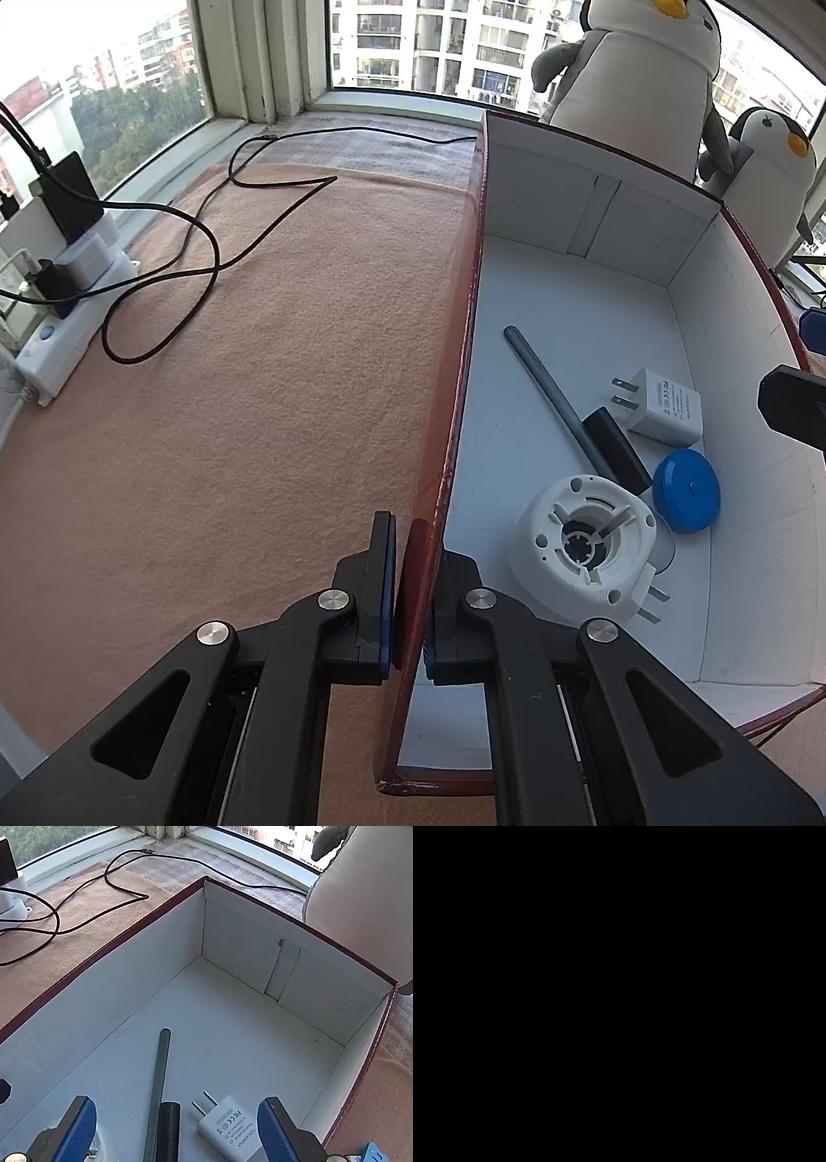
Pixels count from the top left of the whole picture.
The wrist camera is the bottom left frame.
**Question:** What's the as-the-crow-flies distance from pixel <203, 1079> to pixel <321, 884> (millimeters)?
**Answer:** My estimate is 256 mm.

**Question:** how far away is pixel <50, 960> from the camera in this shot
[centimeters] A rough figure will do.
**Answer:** That's 32 cm.

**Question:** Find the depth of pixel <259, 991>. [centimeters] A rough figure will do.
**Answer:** Around 31 cm.

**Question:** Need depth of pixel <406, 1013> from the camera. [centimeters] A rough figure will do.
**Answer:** The camera is 32 cm from pixel <406, 1013>.

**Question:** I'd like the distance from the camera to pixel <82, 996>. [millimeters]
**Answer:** Depth: 206 mm.

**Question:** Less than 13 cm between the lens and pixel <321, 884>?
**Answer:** no

